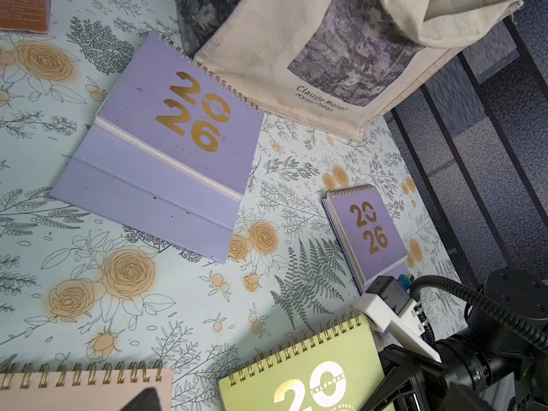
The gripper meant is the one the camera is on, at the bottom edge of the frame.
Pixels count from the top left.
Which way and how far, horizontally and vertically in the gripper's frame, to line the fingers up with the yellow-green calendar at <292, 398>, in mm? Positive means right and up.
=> [-7, -159]
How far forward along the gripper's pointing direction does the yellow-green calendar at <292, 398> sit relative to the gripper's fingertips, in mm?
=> 112
